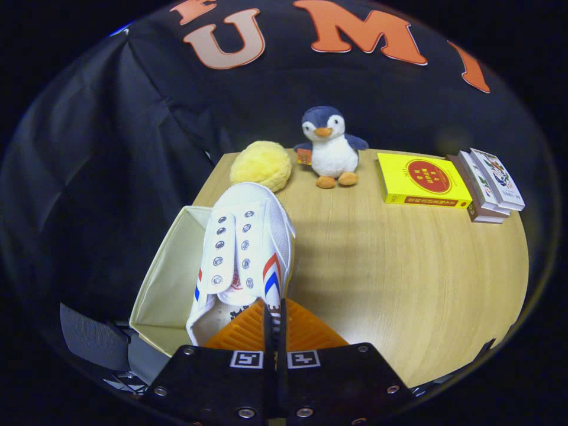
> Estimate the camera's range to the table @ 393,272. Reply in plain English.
In this image, the depth of the table @ 393,272 is roughly 32.0 centimeters.
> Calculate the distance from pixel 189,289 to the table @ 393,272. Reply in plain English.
The distance separating pixel 189,289 and the table @ 393,272 is roughly 39.5 centimeters.
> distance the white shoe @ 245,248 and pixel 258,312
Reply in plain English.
The real-world distance between the white shoe @ 245,248 and pixel 258,312 is approximately 5.7 centimeters.
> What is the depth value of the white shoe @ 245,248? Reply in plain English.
In this image, the depth of the white shoe @ 245,248 is roughly 14.6 centimeters.
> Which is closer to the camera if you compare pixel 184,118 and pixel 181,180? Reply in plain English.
Comparing pixel 184,118 and pixel 181,180, the smaller distance from the camera belongs to pixel 184,118.
